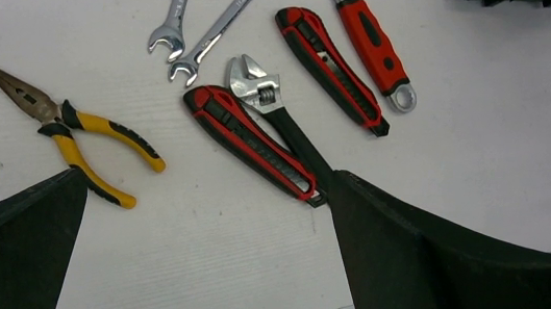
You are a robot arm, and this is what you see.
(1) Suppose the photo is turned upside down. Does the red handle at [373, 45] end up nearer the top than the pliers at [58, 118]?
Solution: no
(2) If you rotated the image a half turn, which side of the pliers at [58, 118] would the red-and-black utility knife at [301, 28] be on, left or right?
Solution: left
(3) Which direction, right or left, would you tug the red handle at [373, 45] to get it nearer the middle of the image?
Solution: left
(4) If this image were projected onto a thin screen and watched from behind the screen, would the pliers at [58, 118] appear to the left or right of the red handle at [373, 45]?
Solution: right
